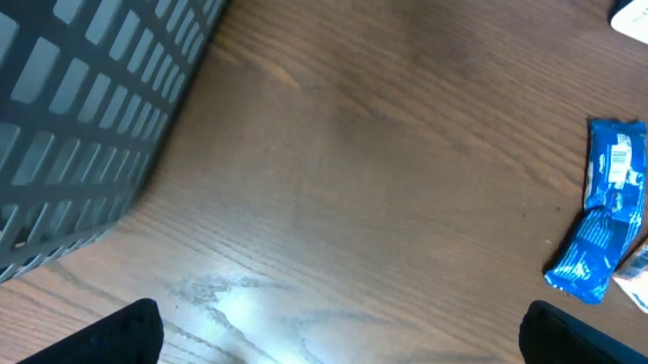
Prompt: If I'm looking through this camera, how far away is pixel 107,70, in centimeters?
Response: 19.8 centimeters.

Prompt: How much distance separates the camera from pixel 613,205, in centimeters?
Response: 35.6 centimeters.

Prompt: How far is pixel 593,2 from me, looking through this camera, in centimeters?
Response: 38.8 centimeters.

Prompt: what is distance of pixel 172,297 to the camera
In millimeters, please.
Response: 358 millimeters.

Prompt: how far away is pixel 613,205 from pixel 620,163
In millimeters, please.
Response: 42 millimeters.

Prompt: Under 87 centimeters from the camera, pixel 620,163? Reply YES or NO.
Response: YES.

